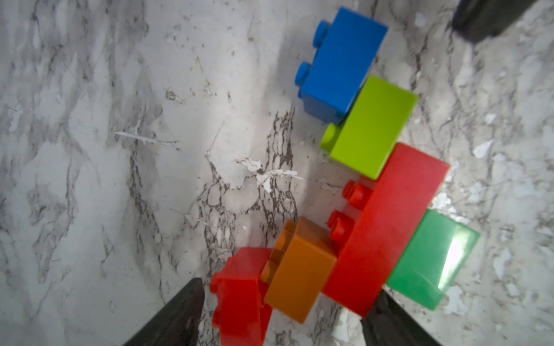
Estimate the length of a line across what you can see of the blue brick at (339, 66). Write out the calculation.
True span ≈ 2.0 cm
Opposite edges: (315, 55), (364, 78)
Span in the image = √((364 − 315)² + (78 − 55)²) = 54 px
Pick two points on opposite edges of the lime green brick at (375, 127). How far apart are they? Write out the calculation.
True span ≈ 1.9 cm
Opposite edges: (349, 114), (397, 138)
Span in the image = √((397 − 349)² + (138 − 114)²) = 54 px
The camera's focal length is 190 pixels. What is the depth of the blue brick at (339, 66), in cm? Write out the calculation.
Distance = focal length × true span ÷ span in the image = 190 × 2.0 ÷ 54 = 7.0 cm
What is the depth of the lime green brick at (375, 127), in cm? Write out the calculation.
Distance = focal length × true span ÷ span in the image = 190 × 1.9 ÷ 54 = 6.7 cm
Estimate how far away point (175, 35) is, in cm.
11.6
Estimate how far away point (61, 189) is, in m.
0.139
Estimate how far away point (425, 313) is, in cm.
10.6
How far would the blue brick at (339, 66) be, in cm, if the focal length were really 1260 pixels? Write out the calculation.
Distance = focal length × true span ÷ span in the image = 1260 × 2.0 ÷ 54 = 46.7 cm
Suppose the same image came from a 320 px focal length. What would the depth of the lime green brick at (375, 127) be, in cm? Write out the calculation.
Distance = focal length × true span ÷ span in the image = 320 × 1.9 ÷ 54 = 11.3 cm
